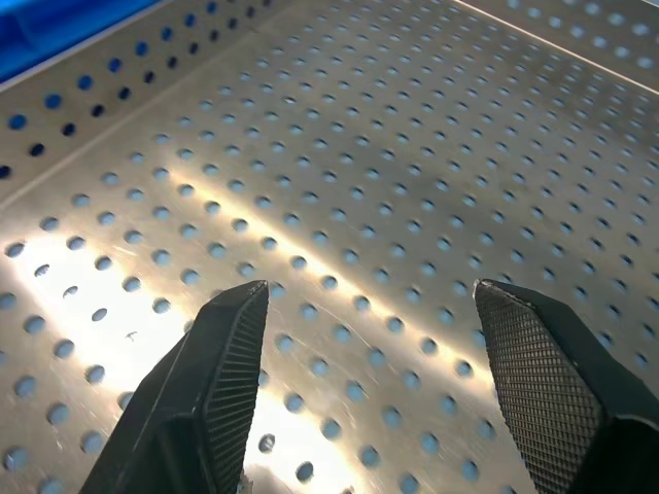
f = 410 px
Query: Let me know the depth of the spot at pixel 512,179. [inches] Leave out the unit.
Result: 9.4
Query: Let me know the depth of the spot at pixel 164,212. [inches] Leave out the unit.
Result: 7.7
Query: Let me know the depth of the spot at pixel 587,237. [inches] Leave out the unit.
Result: 8.8
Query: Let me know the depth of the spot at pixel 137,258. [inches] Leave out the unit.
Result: 7.0
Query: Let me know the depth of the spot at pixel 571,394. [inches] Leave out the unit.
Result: 2.5
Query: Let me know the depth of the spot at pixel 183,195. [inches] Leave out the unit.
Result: 7.8
